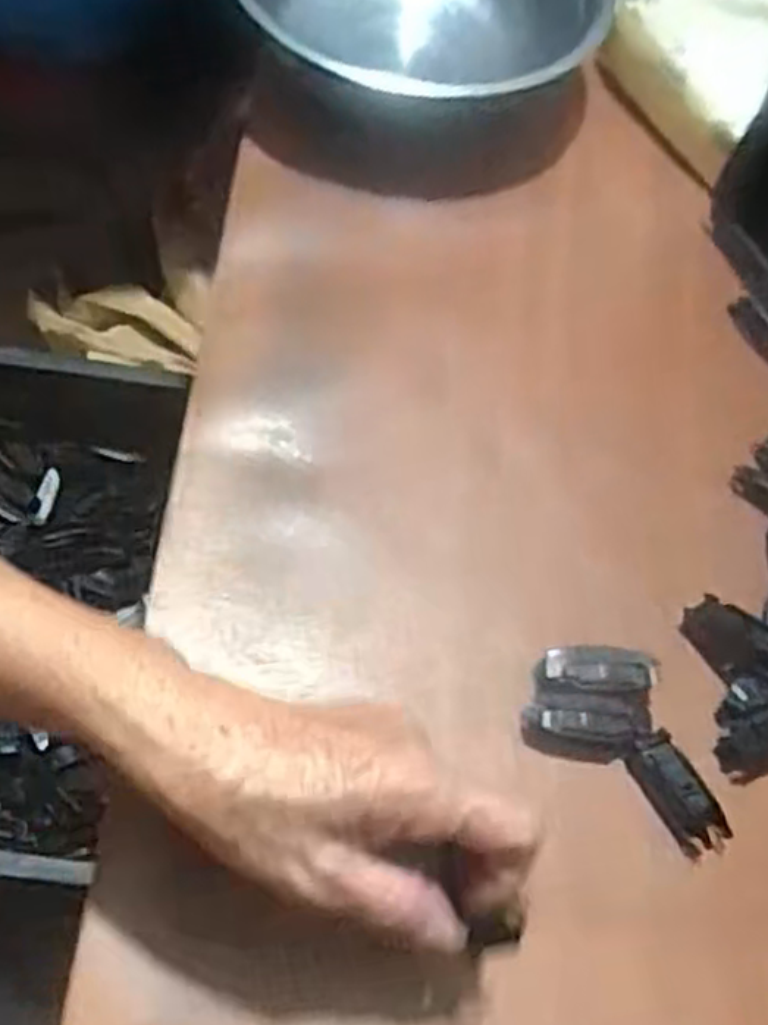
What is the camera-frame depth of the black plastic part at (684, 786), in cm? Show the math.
Edge pixels: (638, 741), (716, 849)
Physical size across the line of sight ≈ 5.3 cm
Size in the image = √((716 − 638)² + (849 − 741)²) = 133 px
Focal length ≈ 1040 px
Depth = focal length × physical size ÷ size in the image = 1040 × 5.3 ÷ 133 = 41.4 cm
